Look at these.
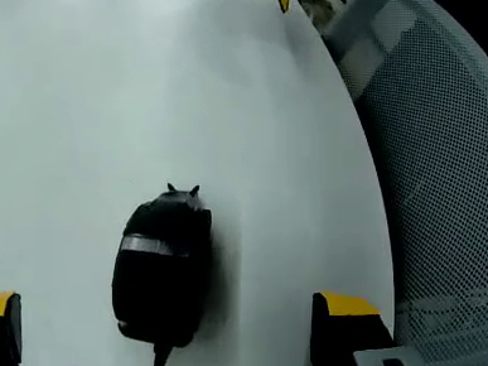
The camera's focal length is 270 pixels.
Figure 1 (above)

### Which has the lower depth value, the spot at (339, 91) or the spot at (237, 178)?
spot at (237, 178)

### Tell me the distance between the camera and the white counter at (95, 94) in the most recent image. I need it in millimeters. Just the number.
259

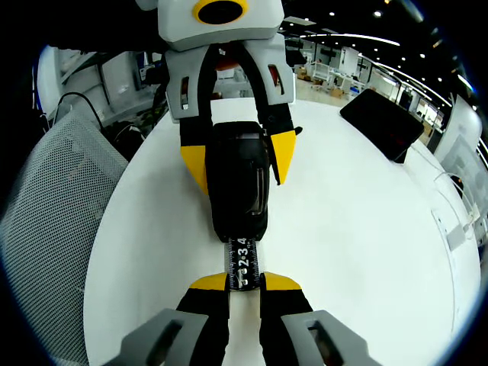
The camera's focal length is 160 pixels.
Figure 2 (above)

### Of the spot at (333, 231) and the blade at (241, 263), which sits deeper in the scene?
spot at (333, 231)

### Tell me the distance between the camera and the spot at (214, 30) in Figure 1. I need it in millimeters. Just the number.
330

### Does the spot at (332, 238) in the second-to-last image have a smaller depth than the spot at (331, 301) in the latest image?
No

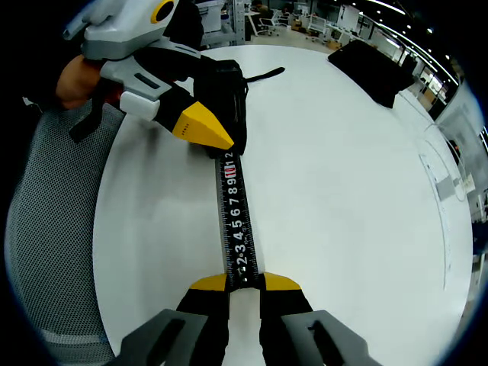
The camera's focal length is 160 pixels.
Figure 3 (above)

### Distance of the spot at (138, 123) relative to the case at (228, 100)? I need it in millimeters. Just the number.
177

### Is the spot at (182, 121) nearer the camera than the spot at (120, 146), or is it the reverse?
spot at (182, 121)

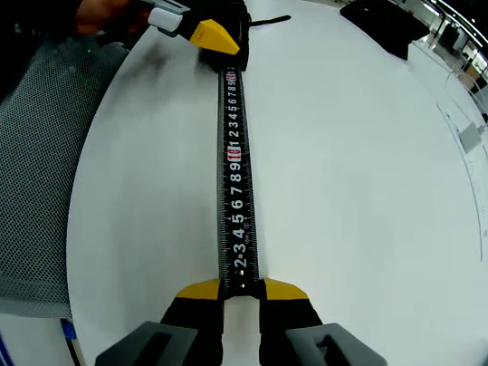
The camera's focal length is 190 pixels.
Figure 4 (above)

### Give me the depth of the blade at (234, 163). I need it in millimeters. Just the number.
137

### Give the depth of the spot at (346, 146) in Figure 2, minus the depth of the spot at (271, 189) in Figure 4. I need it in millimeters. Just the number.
114

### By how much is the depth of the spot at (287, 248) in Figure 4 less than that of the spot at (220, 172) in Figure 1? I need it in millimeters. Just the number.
102

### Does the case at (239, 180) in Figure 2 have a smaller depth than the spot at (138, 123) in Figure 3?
Yes

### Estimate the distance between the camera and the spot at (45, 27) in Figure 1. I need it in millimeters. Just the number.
327

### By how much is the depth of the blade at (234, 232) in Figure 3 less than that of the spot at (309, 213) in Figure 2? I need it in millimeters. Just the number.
47

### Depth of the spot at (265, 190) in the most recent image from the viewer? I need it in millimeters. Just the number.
147

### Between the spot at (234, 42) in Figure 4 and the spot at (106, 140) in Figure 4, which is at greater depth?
spot at (106, 140) in Figure 4

